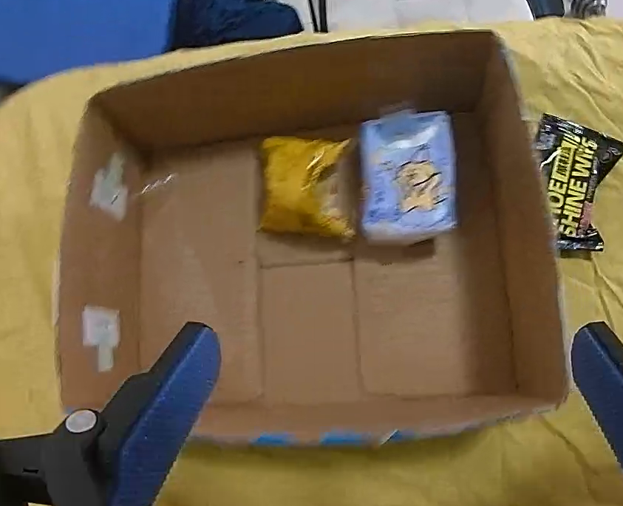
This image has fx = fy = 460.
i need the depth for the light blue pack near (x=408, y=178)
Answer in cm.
31.7 centimeters or so.
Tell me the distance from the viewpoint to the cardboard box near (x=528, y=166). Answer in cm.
24.2 centimeters from the camera.
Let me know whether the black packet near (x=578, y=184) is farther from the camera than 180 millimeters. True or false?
True.
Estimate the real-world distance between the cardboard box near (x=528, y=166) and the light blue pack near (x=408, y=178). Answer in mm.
~95 millimeters
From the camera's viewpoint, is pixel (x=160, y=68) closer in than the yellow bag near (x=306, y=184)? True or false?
False.
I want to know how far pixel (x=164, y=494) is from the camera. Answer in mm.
Depth: 337 millimeters.
